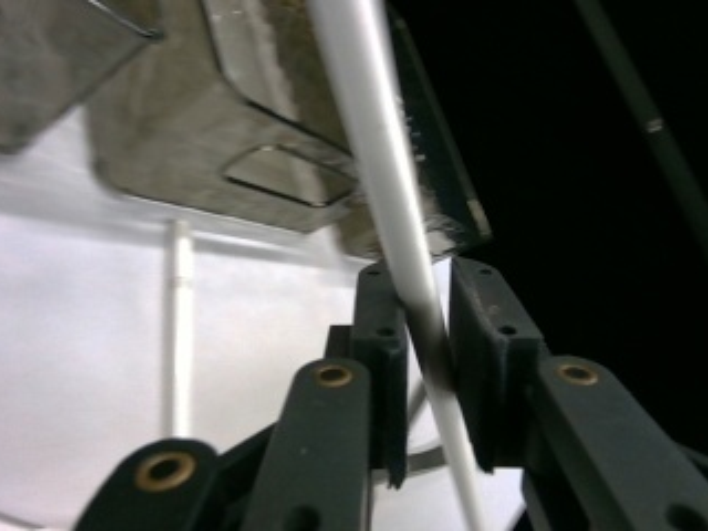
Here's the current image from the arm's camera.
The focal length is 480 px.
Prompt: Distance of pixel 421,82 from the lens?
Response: 49.0 cm

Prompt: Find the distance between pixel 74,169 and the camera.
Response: 19.6 cm

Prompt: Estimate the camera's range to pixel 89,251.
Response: 18.7 cm

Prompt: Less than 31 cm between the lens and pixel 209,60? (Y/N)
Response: Y

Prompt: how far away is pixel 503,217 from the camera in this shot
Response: 112.7 cm

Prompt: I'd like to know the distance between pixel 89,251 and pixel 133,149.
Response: 4.2 cm

